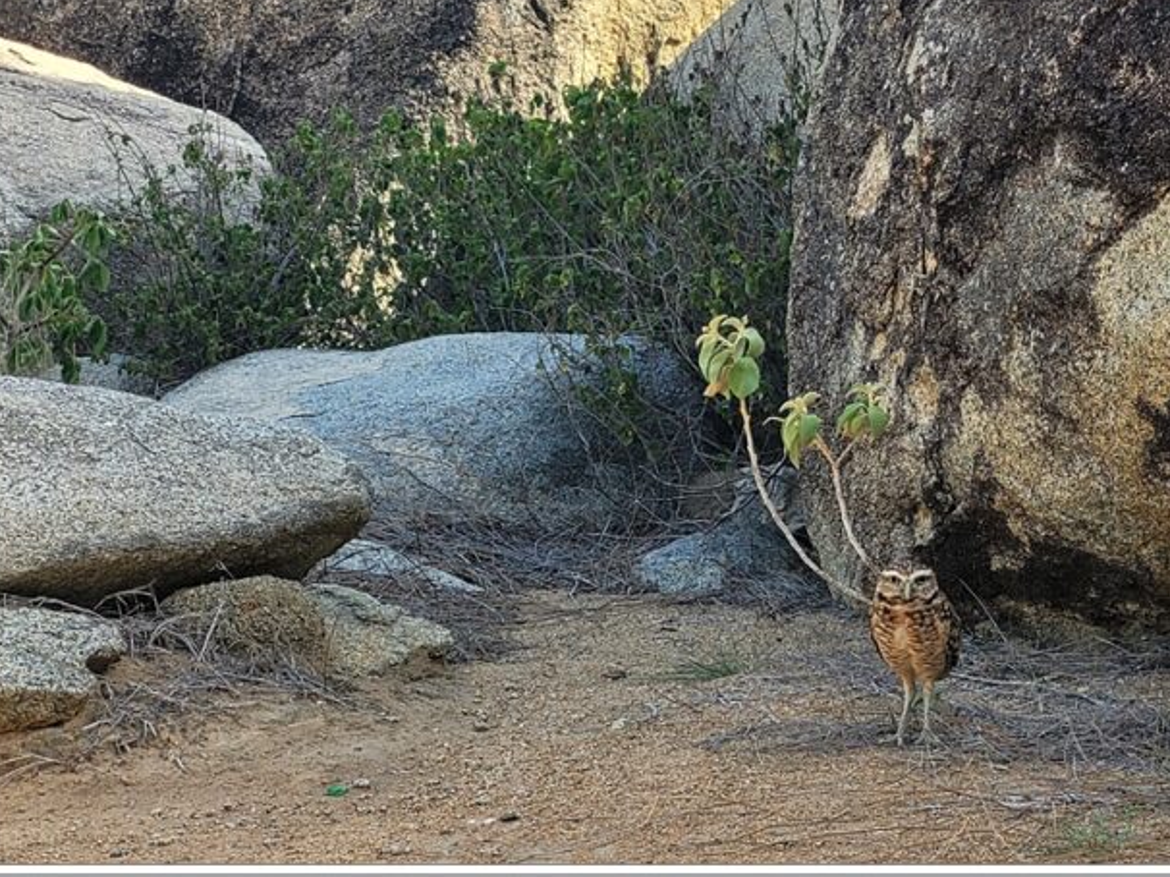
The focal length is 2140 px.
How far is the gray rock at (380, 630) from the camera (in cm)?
563.7
